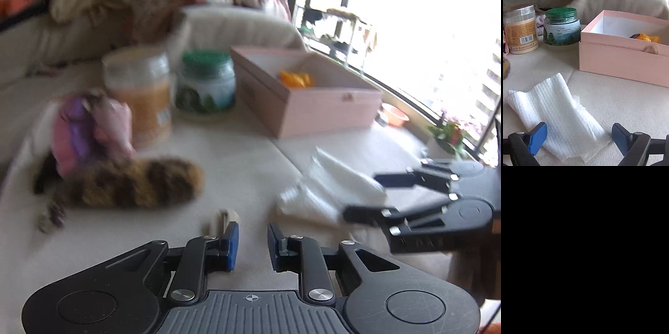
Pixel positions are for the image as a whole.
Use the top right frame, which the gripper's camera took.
how far the white ribbed paper towel at (556, 113) from the cream cloth-covered table at (639, 107)
A rough figure will do. Reply in plain English.
Answer: ~11 centimeters
What's the distance to the white ribbed paper towel at (556, 113) from the camera position? A rough figure will do. Reply in plain English.
Answer: Roughly 14 centimeters.
If you measured from the camera, would the cream cloth-covered table at (639, 107) or the point at (561, 150) be closer? Reply in plain English.
Answer: The point at (561, 150) is the nearer one.
Distance, the point at (543, 67) to the point at (519, 80)? A rough figure will do. Reply in plain English.
Answer: 5 centimeters
Which is more close to camera, the point at (543, 67) or the point at (667, 67)? Reply in plain English.
Answer: Looks like the point at (667, 67).
does the point at (515, 64) sit closer to the lens than the point at (525, 108) does
Return a boolean.
Answer: False
How far apart, point to point, are the point at (667, 67) and the point at (561, 150)? A rough figure will do. Reply in plain English.
Answer: ~18 centimeters
